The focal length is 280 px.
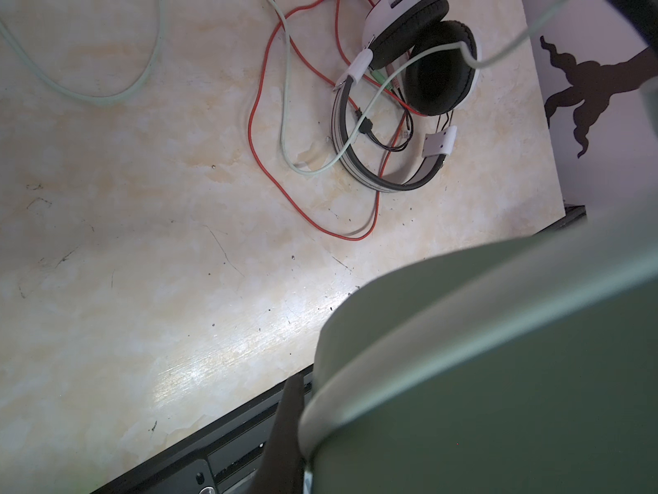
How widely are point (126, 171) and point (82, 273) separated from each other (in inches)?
3.61

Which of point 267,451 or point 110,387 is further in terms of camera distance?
point 110,387

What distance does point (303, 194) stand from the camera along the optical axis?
0.33m

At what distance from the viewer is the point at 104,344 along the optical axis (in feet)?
0.76

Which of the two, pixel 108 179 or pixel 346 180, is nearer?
pixel 108 179

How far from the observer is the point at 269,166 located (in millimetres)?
304

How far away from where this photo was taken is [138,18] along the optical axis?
0.793ft

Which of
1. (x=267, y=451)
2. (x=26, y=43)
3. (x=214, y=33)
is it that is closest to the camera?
(x=267, y=451)

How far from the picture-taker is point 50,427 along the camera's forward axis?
0.698 feet

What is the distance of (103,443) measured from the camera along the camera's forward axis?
23.0cm

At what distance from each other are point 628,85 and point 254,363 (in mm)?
786

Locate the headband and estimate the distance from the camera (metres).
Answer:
(348,152), 0.318 metres

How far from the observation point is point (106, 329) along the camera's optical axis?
23.1cm

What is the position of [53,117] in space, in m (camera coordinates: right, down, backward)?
(-0.234, -0.102, -0.212)

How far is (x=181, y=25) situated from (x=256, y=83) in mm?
87

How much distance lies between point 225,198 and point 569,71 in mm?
744

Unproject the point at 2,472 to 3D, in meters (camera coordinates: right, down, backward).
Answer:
(-0.250, 0.161, -0.200)

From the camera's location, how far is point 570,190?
0.66 meters
